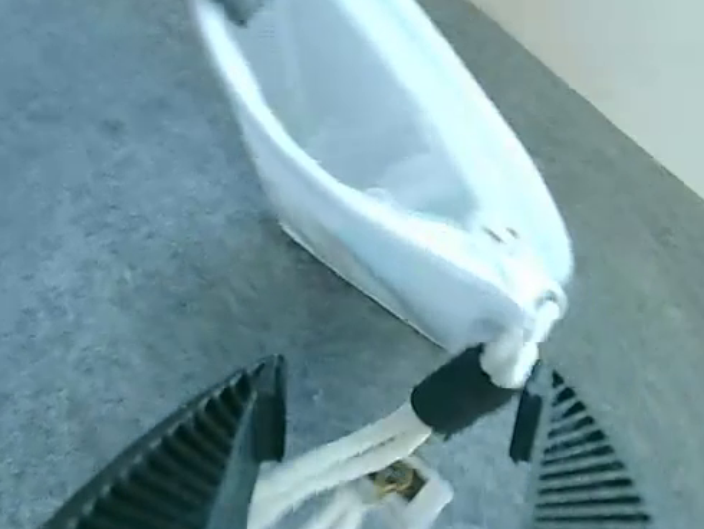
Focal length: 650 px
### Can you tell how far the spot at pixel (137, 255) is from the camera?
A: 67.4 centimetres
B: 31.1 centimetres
B

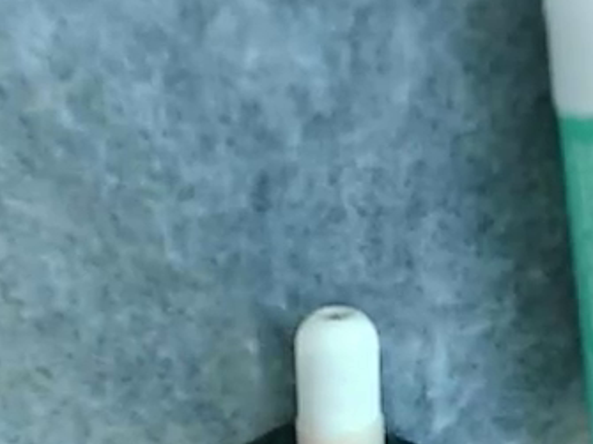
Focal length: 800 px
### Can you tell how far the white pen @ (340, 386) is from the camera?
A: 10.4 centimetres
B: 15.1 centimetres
A

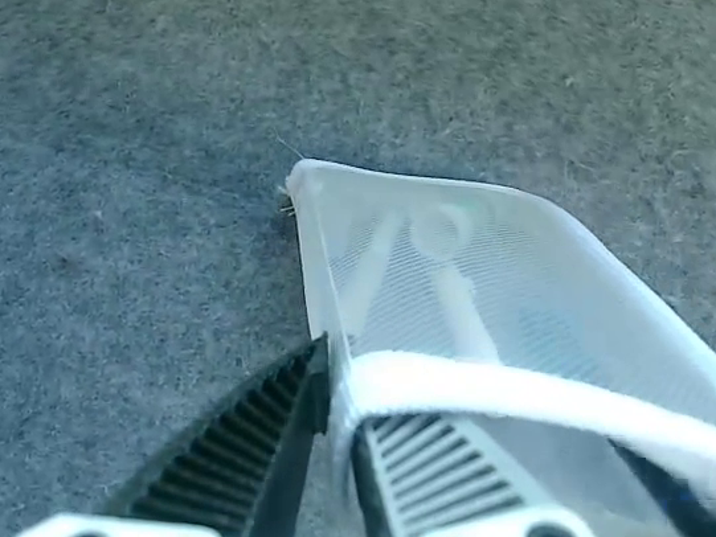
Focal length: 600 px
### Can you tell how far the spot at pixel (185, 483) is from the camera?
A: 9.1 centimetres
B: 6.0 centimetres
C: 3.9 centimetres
A

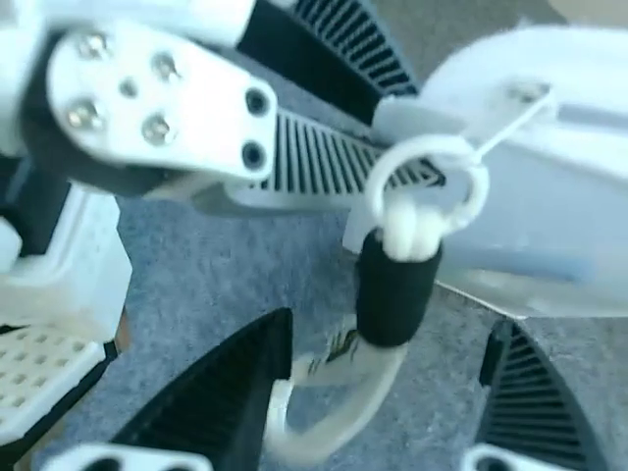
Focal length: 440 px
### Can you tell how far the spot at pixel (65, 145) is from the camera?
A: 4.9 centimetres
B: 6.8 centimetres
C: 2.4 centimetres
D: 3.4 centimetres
B

